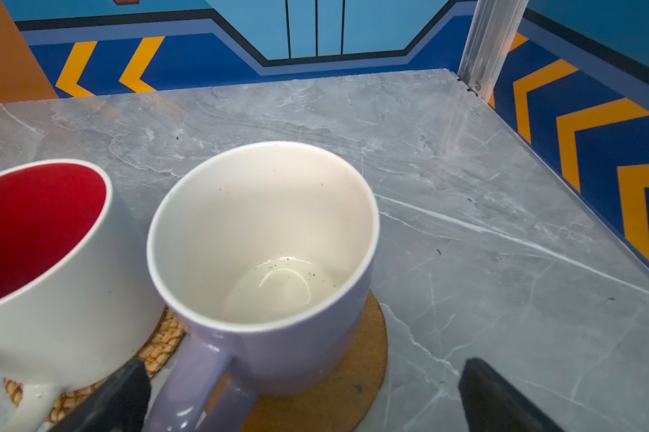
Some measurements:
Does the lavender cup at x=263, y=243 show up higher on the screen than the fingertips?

yes

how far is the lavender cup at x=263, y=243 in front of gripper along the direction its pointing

76 mm

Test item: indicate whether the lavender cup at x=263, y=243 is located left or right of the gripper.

left

